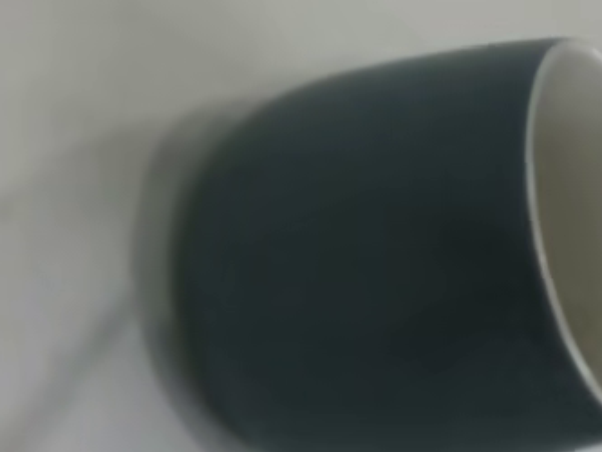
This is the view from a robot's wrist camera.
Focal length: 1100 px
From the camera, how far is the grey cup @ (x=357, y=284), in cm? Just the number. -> 20.5
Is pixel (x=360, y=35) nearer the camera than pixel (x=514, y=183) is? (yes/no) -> no
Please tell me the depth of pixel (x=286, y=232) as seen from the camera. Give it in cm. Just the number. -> 21.3
